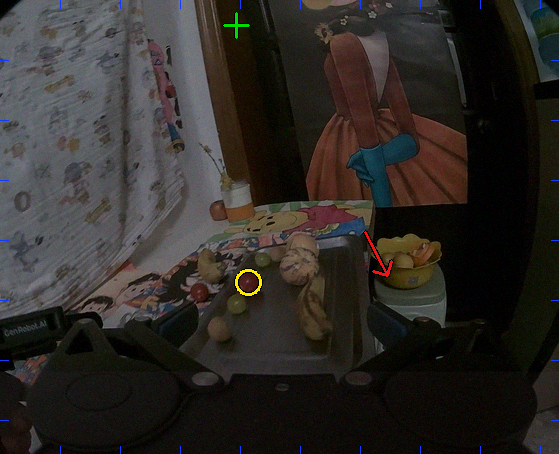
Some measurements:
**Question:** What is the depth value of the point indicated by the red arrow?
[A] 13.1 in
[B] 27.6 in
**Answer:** B

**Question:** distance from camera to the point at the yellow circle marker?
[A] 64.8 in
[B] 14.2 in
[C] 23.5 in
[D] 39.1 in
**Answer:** B

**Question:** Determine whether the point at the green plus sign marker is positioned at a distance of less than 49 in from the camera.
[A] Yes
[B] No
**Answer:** A

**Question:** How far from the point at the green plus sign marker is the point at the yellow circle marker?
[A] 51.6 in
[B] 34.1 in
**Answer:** B

